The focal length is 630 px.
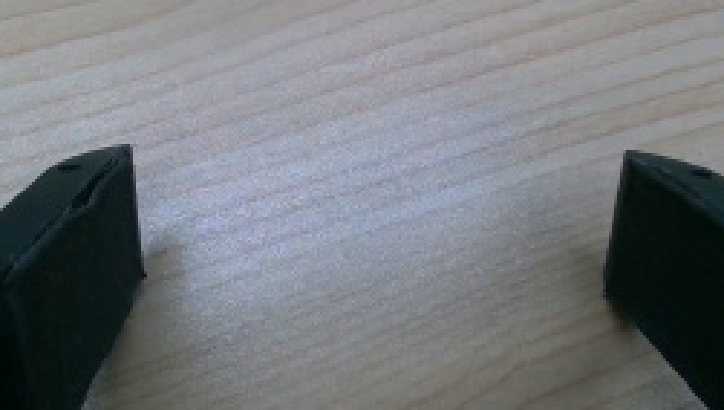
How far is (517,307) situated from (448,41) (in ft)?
0.179

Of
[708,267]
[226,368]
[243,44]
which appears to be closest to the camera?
[708,267]

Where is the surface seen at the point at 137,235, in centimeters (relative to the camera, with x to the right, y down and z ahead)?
(-3.2, 0.4, 8.7)

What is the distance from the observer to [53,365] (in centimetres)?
6.6

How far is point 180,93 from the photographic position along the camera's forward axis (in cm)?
11.7

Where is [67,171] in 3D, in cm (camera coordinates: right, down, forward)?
(-3.8, -0.4, 7.8)

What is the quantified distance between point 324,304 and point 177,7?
6.9 cm

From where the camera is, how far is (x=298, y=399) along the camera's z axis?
97mm

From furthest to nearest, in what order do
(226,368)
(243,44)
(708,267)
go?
(243,44), (226,368), (708,267)

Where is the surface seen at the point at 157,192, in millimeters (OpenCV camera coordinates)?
(-36, -2, 109)

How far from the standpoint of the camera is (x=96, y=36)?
12.1 cm

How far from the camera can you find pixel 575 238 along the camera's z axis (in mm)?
112

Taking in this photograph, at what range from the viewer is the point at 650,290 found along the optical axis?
86 millimetres

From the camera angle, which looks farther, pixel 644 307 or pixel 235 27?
pixel 235 27

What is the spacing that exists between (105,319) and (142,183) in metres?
0.037

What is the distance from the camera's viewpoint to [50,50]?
118 mm

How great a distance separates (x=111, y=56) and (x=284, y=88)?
0.117 feet

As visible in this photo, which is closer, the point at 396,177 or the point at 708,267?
the point at 708,267

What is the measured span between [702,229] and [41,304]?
0.242ft

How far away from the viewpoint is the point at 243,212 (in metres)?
0.109

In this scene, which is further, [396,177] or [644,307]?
[396,177]

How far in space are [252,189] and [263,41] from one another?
1.29 inches

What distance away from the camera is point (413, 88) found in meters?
0.122
